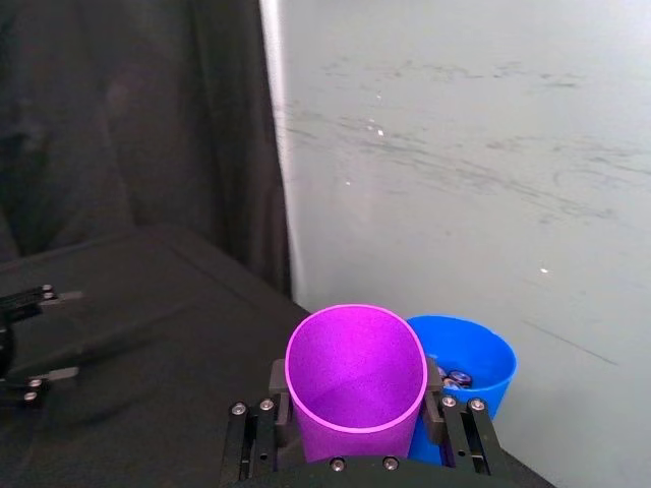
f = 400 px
<question>How far is the point at (403, 227) from me, looking through this camera? (in centimetres) A rough figure will do. Tell me briefly.</question>
<answer>72 cm from the camera.</answer>
<question>Is the point at (309, 17) more than 100 cm from where the picture was taken? (yes/no)</question>
<answer>No.</answer>
<question>Need depth of the point at (106, 347) from the camera. (in centimetres) A rough figure will do. Tell me briefly.</question>
<answer>Looks like 47 cm.</answer>
<question>Not the pixel distance, the real one: how far is the point at (134, 369) from the point at (176, 89)? (in centimetres) A rough figure will do. Tell me briefly.</question>
<answer>Estimated: 52 cm.</answer>
<question>closer one? the point at (257, 393) / the point at (176, 89)
Answer in a sentence.</question>
<answer>It's the point at (257, 393).</answer>
<question>Compare the point at (306, 159) with the point at (134, 369): which one is closer to the camera? Tell me briefly.</question>
<answer>The point at (134, 369).</answer>
